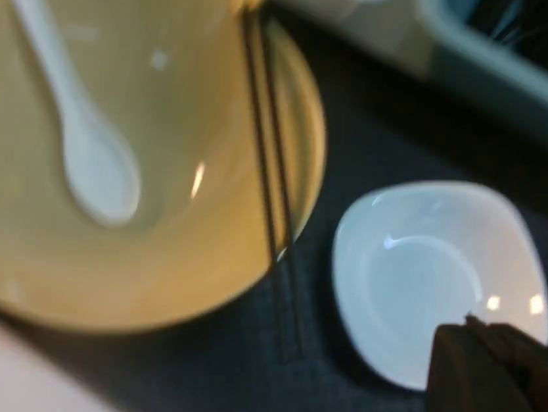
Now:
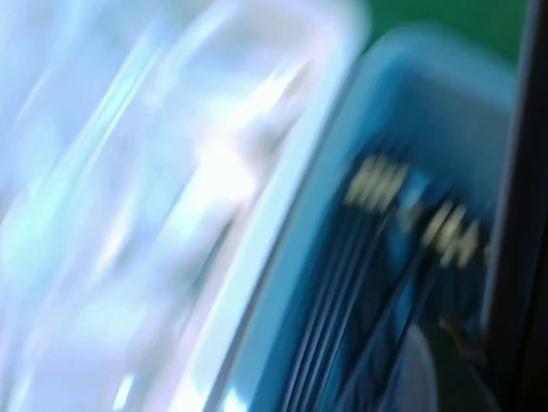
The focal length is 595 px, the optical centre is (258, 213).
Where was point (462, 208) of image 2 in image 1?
out of view
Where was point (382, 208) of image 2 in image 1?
out of view
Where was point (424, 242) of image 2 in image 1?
out of view
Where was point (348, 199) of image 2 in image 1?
out of view
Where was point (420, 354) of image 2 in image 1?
on the gripper
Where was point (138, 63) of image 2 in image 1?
out of view
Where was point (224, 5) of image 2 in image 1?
out of view
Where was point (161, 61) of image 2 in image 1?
out of view
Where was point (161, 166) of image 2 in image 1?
out of view
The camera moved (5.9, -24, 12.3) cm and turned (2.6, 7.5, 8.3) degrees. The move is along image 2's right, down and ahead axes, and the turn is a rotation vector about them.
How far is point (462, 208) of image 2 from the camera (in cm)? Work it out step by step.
In image 1: out of view, so can't triangulate
Estimated depth ≈ 40.6 cm
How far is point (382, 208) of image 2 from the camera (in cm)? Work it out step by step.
In image 1: out of view, so can't triangulate
Estimated depth ≈ 39.5 cm
